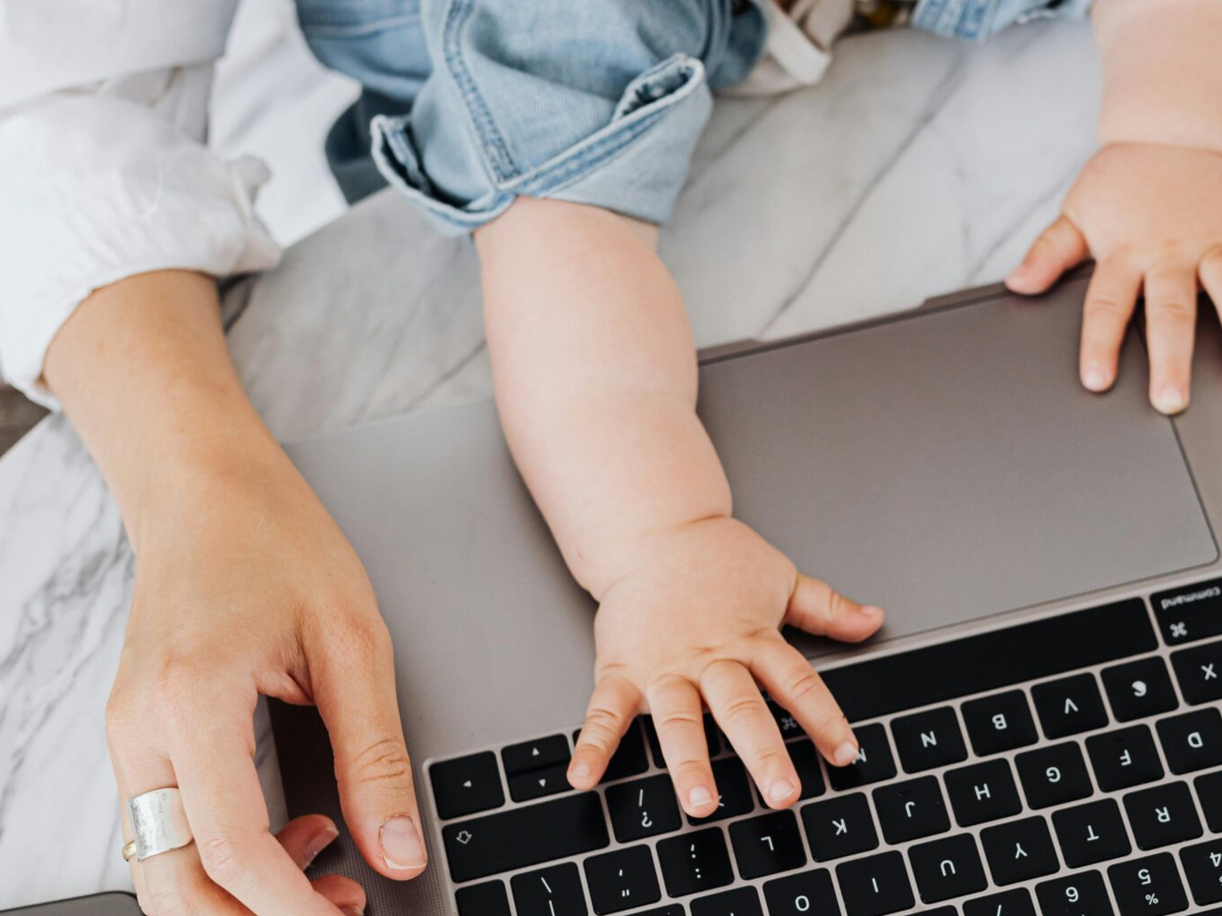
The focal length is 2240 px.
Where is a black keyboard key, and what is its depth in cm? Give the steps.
Position in the image: (990, 660)
Opposite edges: (833, 695), (1149, 624)
Apparent size = sqrt((1149 - 833)**2 + (695 - 624)**2) = 324 px
Real size ~ 8.4 cm
Distance from the camera = focal length * real size / apparent size = 2240 * 8.4 / 324 = 58.1 cm
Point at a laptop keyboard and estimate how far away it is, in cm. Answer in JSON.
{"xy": [996, 830], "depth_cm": 56.2}
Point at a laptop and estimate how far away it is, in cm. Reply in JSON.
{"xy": [1021, 779], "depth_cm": 56.8}
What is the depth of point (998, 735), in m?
0.57
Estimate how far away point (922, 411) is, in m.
0.61
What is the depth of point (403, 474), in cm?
60.8
